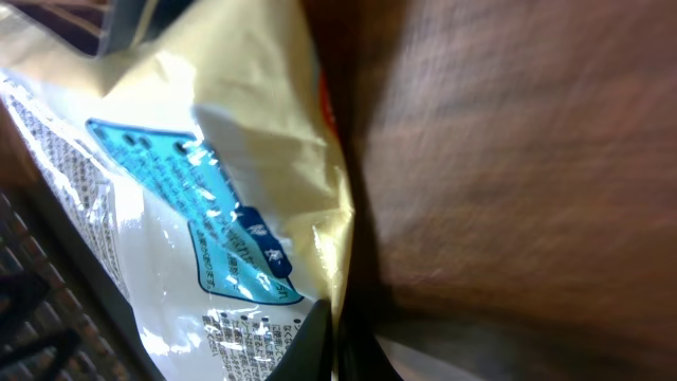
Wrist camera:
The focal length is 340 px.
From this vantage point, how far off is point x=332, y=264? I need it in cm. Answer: 8 cm or so.
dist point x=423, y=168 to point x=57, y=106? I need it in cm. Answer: Just about 10 cm.
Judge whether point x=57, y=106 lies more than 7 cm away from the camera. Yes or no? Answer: yes
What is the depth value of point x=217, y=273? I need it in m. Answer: It's roughly 0.09 m from the lens.
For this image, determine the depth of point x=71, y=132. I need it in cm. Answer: Roughly 10 cm.
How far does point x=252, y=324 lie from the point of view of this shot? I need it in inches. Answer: Depth: 4 in.
